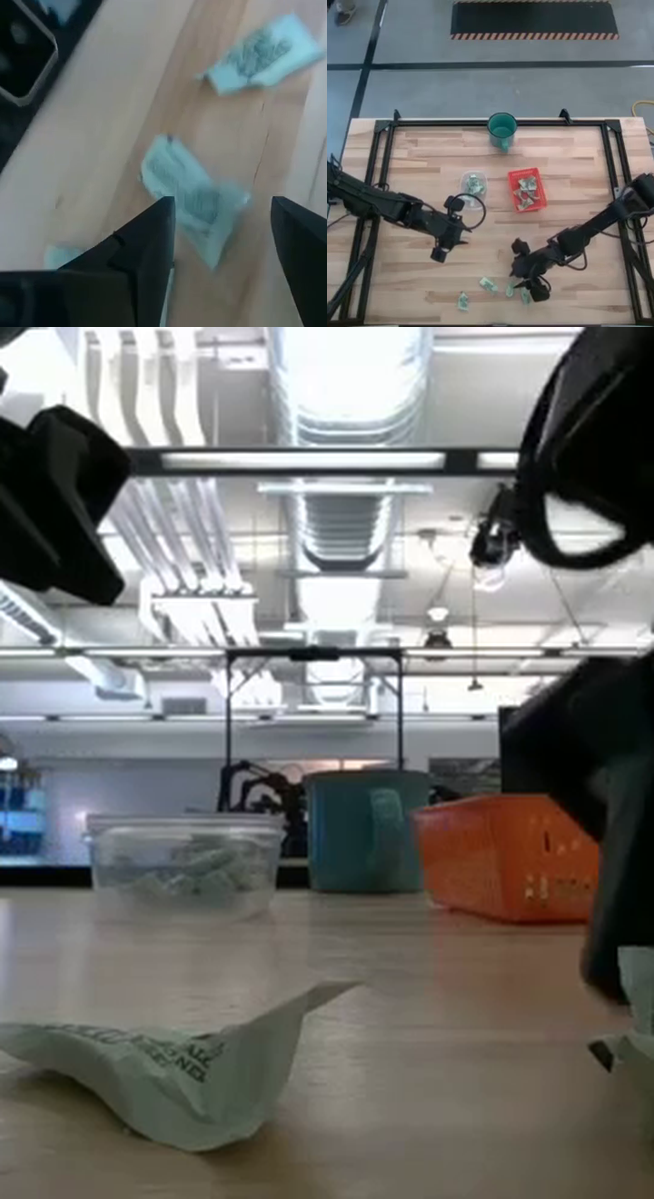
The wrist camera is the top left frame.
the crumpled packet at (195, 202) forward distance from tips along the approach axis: 14 millimetres.
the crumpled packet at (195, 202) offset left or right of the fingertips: 13 millimetres to the left.
